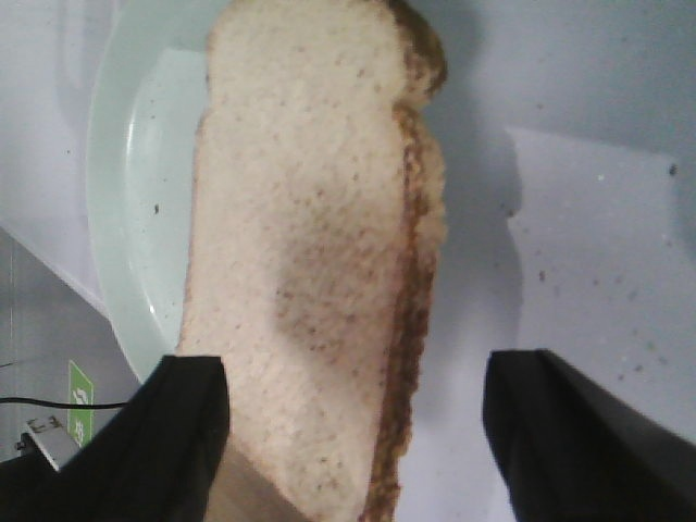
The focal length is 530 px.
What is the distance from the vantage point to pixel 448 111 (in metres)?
0.13

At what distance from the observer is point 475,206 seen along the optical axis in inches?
5.16

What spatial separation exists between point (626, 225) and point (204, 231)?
12.6 cm

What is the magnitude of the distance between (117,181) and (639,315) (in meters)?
0.22

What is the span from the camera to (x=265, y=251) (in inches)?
6.12

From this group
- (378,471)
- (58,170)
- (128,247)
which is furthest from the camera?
(58,170)

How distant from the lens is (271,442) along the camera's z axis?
15.6 centimetres

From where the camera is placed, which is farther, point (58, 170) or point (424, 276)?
point (58, 170)

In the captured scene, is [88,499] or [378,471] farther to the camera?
[378,471]

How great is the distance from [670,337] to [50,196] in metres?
0.33

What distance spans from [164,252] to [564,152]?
6.74 inches

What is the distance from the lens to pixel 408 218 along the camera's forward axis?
0.12 metres

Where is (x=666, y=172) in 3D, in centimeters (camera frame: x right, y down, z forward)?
(6.0, -1.5, 10.3)

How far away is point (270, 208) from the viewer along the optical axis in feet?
0.51

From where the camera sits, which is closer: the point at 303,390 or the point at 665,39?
the point at 665,39

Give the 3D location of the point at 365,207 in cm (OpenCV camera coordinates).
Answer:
(0.3, -1.0, 12.8)

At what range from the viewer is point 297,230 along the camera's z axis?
0.14 metres

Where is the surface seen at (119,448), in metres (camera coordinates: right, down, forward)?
(-0.034, 0.029, 0.079)

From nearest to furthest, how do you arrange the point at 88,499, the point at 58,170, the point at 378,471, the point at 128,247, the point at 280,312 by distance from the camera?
the point at 88,499 → the point at 378,471 → the point at 280,312 → the point at 128,247 → the point at 58,170

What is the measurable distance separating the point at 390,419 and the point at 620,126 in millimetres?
81

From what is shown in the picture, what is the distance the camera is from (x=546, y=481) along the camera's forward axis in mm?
75

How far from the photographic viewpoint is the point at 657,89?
103 millimetres

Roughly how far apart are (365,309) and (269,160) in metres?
0.06
